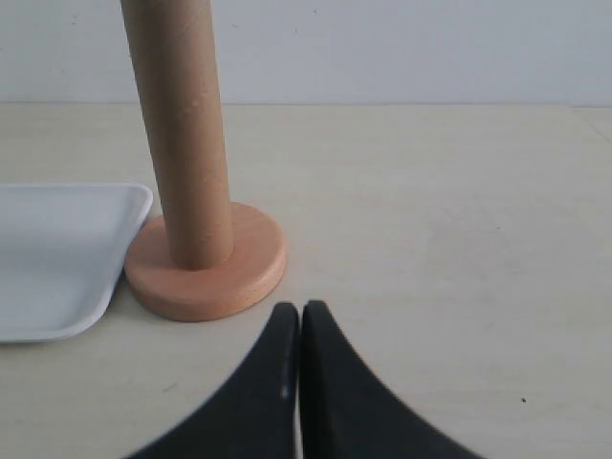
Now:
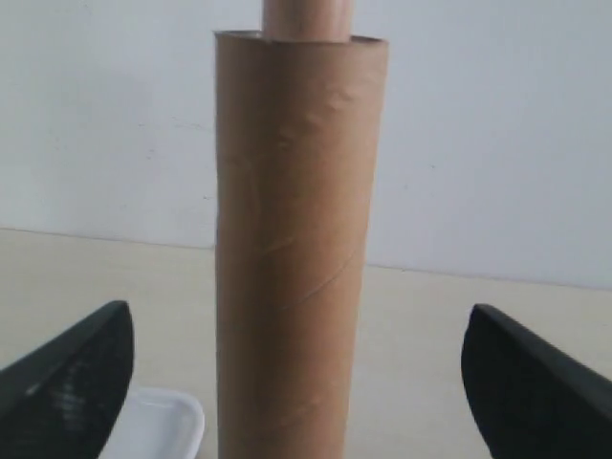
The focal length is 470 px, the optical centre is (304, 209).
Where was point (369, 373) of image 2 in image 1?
[267, 165]
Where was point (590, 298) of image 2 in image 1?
[437, 109]
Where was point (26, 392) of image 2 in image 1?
on the gripper
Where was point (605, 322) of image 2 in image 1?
[443, 123]
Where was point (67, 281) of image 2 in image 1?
[19, 131]
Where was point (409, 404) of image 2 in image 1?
[294, 178]
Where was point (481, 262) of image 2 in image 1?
[358, 90]
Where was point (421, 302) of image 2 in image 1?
[311, 123]
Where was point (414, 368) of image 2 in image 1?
[300, 160]
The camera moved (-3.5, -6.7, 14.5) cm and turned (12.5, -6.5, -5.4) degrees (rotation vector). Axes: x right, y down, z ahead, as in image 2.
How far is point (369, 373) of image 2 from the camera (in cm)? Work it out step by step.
Same point in image 1: (267, 165)
Lens distortion: small
With the camera's turn undone = (267, 165) rotated by (-12.5, 6.5, 5.4) degrees = (320, 267)
Parallax in y = 267 - 373 = -106 px
Pixels from centre = 267 - 209 = 58 px
Depth = (focal length * move down - pixels from centre * move ahead) / parallax = (470 * (-6.7) - 58 * 14.5) / (-106) = (-3149 - 841) / (-106) = -3990 / (-106) = 37.6 cm
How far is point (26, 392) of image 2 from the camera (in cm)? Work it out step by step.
Same point in image 1: it moves with the camera, so can't triangulate
Depth by eye: about 7.4 cm
